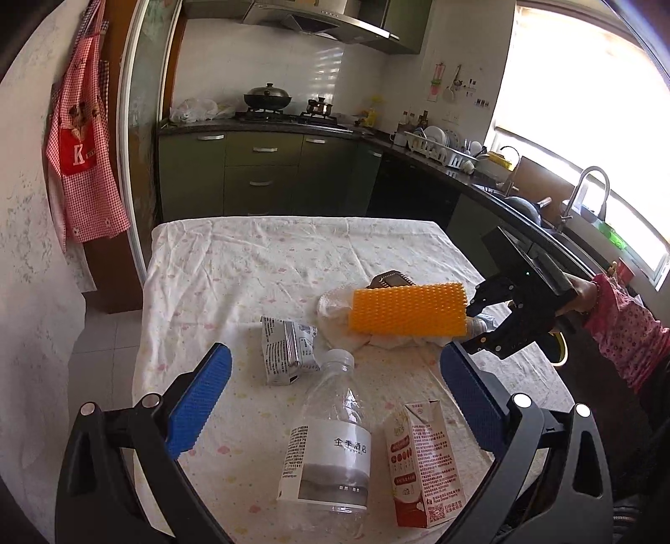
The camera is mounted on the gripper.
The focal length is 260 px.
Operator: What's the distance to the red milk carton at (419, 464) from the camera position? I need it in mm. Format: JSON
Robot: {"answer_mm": 147}
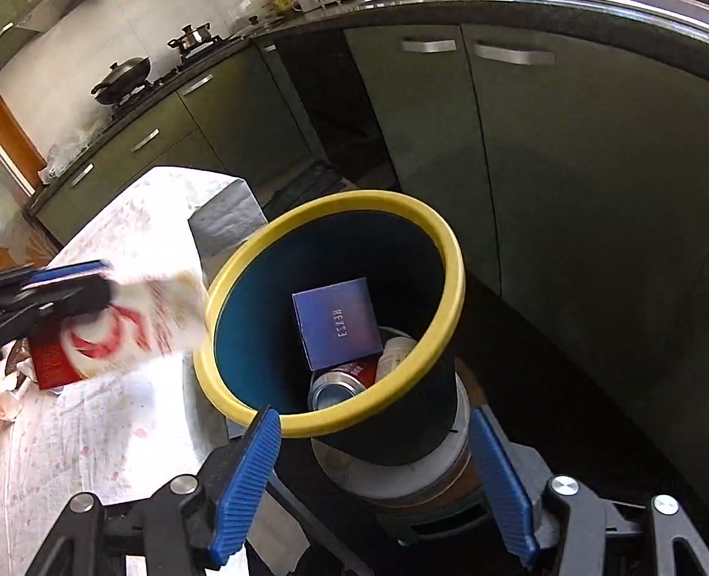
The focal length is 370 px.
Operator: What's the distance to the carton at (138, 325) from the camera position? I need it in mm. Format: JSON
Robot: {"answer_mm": 174}
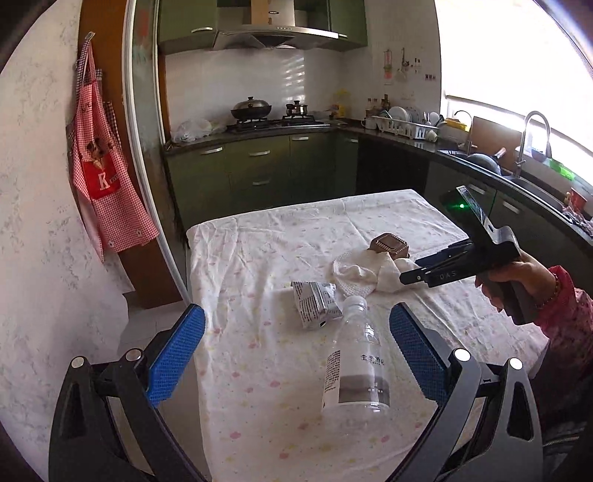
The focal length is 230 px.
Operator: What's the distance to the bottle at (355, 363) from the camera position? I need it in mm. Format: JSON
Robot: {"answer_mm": 186}
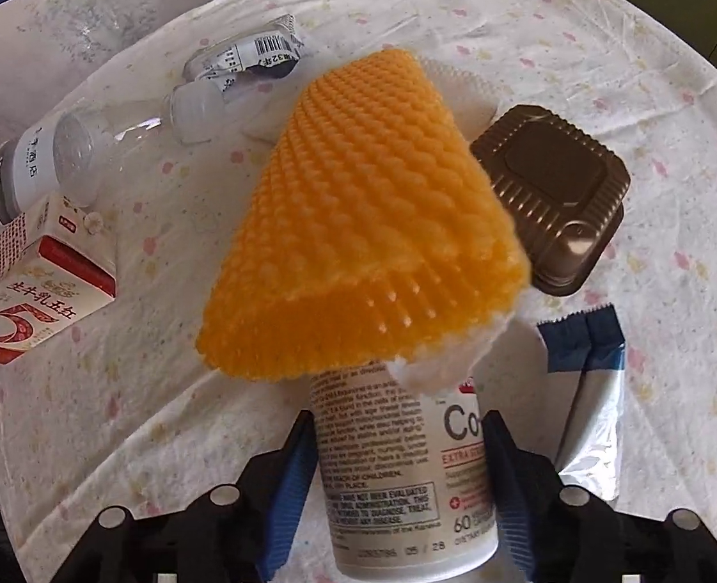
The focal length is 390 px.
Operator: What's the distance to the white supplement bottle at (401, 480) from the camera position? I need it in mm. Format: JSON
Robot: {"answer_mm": 82}
